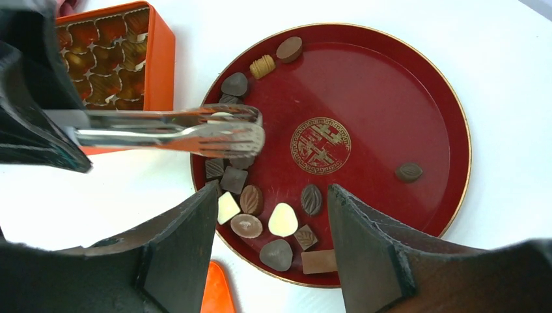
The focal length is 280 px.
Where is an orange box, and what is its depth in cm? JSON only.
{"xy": [148, 85], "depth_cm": 33.1}
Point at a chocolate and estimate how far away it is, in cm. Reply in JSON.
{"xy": [276, 253], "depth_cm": 29.0}
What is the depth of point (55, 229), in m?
0.365
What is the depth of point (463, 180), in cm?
27.7
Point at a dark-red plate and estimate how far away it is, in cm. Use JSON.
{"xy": [359, 105], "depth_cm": 33.5}
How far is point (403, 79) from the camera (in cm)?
33.5
